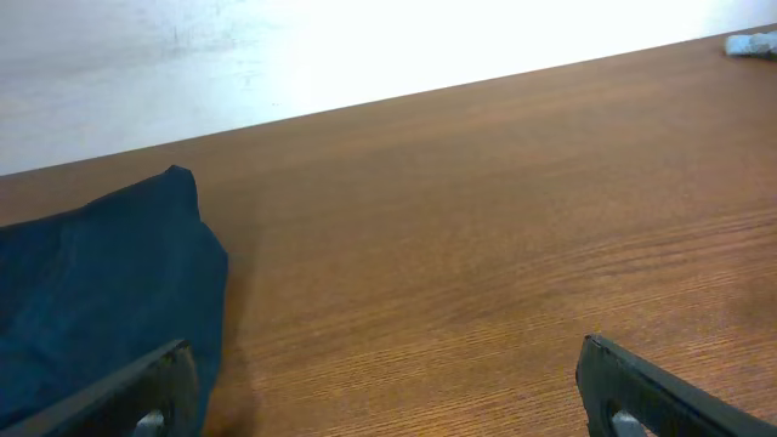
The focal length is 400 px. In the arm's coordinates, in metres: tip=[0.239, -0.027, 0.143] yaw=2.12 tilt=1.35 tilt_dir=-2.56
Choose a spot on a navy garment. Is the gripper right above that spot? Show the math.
Navy garment: pixel (114, 265)
Spot straight below the gripper: below the image
Offset right in the image ≈ -0.220 m
Offset up in the image ≈ 0.152 m
Image right, in the arm's axes = (cos(yaw), sin(yaw)) = (cos(2.12), sin(2.12)) = (-0.522, 0.853)
Image up, in the arm's axes = (-sin(yaw), cos(yaw)) = (-0.853, -0.522)
Move = offset right × image right + offset up × image up = -0.220 × (-0.522, 0.853) + 0.152 × (-0.853, -0.522) = (-0.015, -0.267) m
Target = tip + move = (0.239, -0.027) + (-0.015, -0.267) = (0.224, -0.294) m
Distance to move = √((-0.015)² + (-0.267)²) = 0.267 m
Lined up (within 0.02 m)? 0.267 ≥ 0.02, so no
